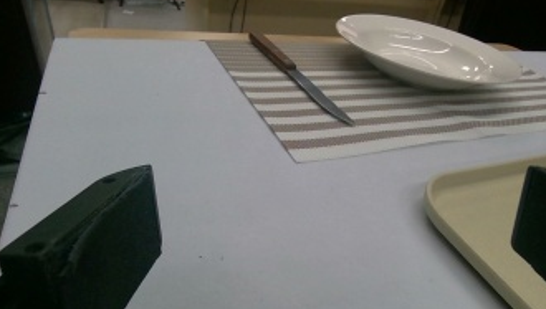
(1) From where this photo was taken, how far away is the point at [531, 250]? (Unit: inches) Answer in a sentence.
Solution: From the lens, the point at [531, 250] is about 3.3 in away.
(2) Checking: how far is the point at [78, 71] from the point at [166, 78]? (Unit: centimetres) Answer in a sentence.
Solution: The vector from the point at [78, 71] to the point at [166, 78] has a length of 7.0 cm.
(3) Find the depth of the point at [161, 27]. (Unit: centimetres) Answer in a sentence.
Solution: The distance between the lens and the point at [161, 27] is 258.7 cm.
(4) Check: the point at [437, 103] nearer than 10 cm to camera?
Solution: No
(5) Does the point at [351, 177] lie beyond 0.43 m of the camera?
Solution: No
